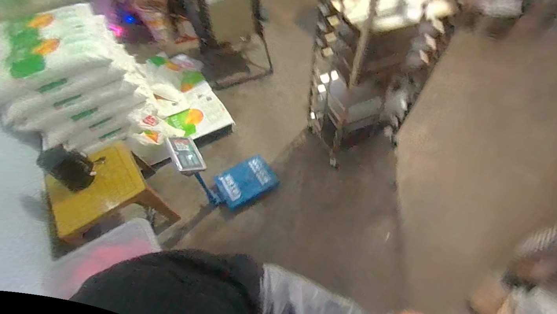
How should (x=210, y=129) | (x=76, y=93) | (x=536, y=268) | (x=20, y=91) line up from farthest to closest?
(x=210, y=129)
(x=76, y=93)
(x=20, y=91)
(x=536, y=268)

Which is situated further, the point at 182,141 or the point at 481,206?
the point at 481,206

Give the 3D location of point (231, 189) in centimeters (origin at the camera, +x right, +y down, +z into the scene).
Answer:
(-34.4, 23.3, 180.4)

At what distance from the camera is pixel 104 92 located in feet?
5.682

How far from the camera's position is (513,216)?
1.551 meters

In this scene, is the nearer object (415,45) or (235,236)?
(415,45)

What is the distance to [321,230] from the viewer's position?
190.0 cm

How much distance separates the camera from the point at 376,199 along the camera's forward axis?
6.077ft

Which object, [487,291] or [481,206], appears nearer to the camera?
[487,291]

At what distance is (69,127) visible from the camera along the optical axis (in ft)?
5.704

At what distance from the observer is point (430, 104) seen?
6.507 feet

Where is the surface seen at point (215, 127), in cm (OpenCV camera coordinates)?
(-54.2, -25.2, 213.5)

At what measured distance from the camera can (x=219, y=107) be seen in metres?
2.183

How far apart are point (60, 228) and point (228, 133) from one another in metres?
1.288

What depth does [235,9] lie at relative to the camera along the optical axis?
2.215 m

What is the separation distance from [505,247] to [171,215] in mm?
2182

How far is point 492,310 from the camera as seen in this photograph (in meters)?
1.353

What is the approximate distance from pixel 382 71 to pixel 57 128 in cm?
213.2

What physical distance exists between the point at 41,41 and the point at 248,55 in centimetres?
167.5

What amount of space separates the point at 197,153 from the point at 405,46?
1.245 metres

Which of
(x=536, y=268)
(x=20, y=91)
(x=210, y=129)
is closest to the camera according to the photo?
(x=536, y=268)

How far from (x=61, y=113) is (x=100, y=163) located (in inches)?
20.85

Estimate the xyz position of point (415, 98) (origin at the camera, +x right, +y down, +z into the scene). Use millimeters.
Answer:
(947, -402, 1724)
